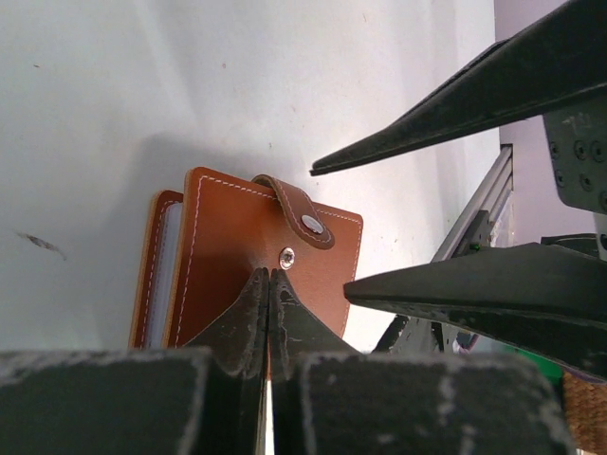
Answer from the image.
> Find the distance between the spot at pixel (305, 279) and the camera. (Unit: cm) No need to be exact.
I'd estimate 17 cm.
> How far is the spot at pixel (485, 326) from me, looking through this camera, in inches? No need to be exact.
I'd estimate 5 in.
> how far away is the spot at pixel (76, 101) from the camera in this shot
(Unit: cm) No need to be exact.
The depth is 11 cm.
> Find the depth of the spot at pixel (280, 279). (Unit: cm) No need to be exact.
It's 13 cm away.
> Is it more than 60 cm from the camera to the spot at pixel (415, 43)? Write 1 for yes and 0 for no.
0
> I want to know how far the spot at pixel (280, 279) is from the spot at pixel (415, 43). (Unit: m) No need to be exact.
Around 0.27 m.
